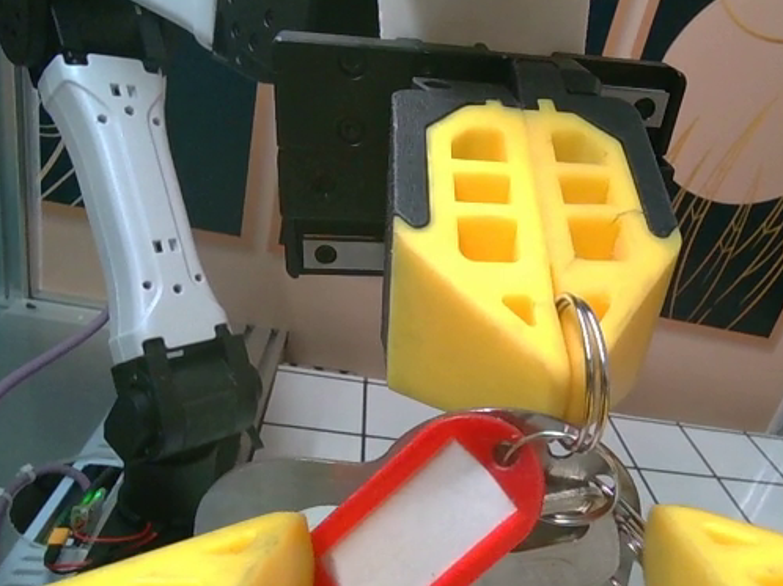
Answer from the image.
From the end effector fingertips to the red tag at pixel (x=433, y=539) it is 0.3 inches.
